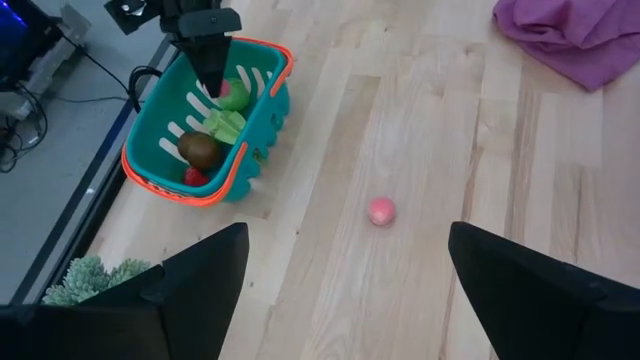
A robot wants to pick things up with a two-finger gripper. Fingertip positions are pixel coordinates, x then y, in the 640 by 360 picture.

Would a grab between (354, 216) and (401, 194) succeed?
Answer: Yes

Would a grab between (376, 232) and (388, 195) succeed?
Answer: Yes

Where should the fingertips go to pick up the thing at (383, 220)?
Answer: [[360, 215], [402, 212]]

